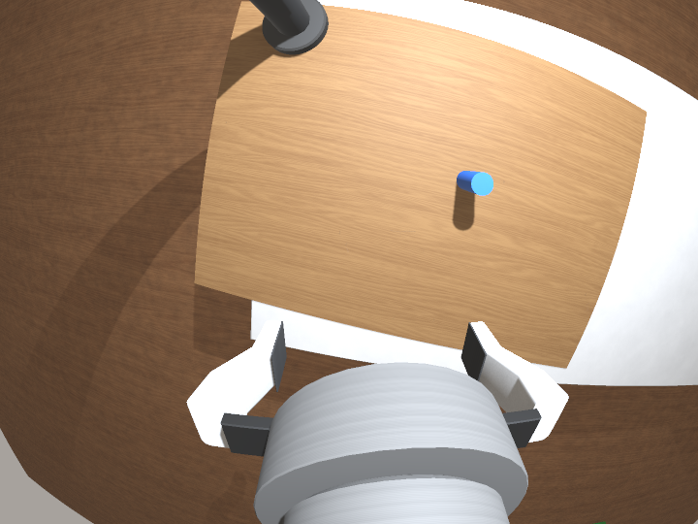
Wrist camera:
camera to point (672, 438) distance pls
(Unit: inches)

53.5

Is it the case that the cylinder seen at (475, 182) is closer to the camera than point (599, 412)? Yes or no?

yes

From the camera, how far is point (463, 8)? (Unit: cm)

36.3

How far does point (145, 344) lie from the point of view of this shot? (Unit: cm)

151.6

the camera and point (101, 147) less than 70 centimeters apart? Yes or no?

no

